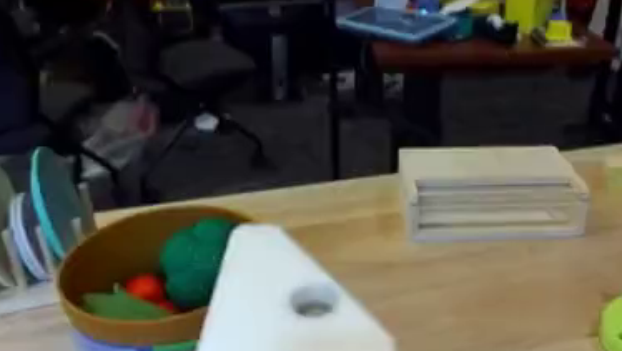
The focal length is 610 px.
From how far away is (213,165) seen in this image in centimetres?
278.8

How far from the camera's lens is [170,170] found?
108.39 inches

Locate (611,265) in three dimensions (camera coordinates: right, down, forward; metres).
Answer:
(0.290, 0.088, 0.558)

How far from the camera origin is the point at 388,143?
290.7cm

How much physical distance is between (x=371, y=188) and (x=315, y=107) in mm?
2691

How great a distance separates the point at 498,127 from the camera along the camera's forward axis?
3026mm

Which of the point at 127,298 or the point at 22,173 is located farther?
the point at 22,173

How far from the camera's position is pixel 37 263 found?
0.541 metres

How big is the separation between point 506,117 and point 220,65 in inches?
60.71

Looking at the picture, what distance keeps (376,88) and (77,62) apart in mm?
1398

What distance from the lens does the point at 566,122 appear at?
3.031m

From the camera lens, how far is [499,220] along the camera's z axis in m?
0.614

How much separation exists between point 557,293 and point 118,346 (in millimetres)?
363

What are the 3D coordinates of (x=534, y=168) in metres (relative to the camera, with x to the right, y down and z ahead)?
(0.240, -0.007, 0.626)

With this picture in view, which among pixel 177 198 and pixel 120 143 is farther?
pixel 120 143

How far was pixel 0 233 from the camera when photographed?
54.0cm

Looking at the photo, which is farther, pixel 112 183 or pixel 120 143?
pixel 120 143

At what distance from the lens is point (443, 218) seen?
24.26 inches

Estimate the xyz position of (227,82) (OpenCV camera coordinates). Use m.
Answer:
(-0.330, -0.375, 2.489)

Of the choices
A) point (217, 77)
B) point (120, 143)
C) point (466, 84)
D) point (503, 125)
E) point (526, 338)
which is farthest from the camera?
point (466, 84)

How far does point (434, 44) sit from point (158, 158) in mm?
1535

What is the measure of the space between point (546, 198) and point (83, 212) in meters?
0.449

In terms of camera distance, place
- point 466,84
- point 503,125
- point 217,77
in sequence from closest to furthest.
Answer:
1. point 217,77
2. point 503,125
3. point 466,84
